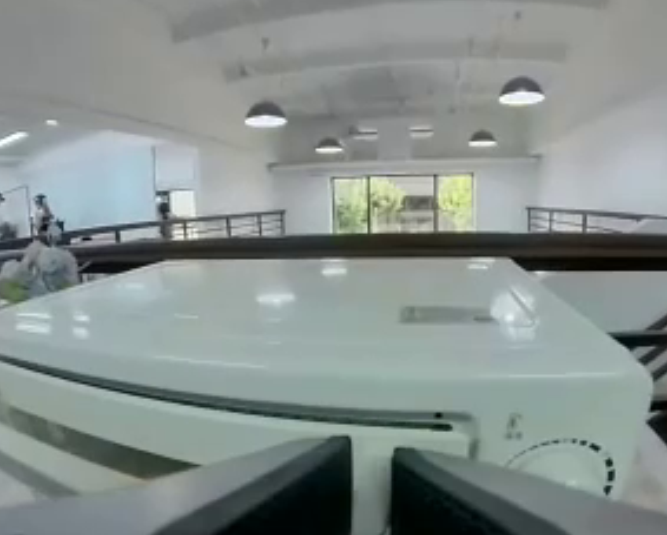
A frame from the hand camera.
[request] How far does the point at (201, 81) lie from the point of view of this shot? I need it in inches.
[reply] About 190.3 in.
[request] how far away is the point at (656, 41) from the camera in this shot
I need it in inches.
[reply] About 89.1 in.
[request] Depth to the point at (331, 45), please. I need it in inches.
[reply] About 175.8 in.
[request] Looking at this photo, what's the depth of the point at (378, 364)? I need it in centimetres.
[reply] About 13.0 cm.
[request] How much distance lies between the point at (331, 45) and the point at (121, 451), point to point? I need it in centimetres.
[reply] About 533.8 cm.
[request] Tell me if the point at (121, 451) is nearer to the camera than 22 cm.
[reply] Yes.
